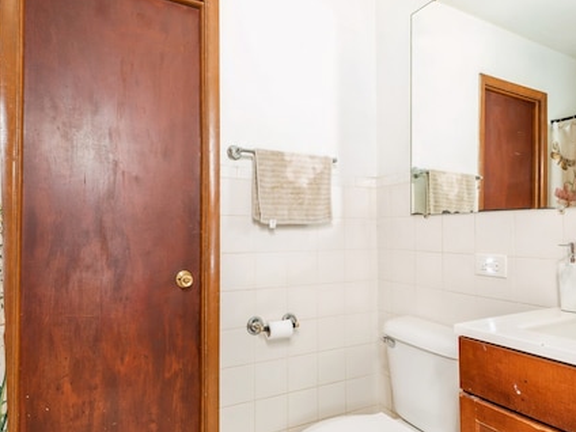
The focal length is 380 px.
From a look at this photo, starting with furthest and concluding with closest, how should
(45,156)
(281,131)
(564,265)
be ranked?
(281,131) → (45,156) → (564,265)

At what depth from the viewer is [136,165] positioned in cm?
144

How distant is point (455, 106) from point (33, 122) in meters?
1.55

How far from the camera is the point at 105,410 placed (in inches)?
53.2

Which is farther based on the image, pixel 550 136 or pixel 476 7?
pixel 476 7

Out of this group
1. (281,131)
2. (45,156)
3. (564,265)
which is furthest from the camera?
(281,131)

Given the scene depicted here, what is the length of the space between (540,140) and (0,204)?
166 cm

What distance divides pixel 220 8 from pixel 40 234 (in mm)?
1077

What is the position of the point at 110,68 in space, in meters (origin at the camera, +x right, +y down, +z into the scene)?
(-0.63, -0.52, 1.42)

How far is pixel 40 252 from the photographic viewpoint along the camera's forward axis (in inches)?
50.9

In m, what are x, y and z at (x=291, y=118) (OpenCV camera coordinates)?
(0.02, -0.42, 1.68)

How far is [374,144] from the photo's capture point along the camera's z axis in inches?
75.4

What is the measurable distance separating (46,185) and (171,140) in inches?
17.5

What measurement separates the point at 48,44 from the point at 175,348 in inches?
45.2

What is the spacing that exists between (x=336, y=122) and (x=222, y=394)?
4.17ft

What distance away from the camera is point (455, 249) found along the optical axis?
1493 millimetres

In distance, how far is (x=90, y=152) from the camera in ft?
4.51

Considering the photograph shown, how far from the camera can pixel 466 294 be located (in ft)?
4.71

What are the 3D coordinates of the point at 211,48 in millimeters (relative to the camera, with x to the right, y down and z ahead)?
(-294, -647, 1533)

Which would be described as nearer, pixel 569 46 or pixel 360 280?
pixel 569 46

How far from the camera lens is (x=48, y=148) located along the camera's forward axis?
4.33ft

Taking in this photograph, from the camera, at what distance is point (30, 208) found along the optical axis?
4.23 ft

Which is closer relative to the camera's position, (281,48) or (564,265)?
(564,265)
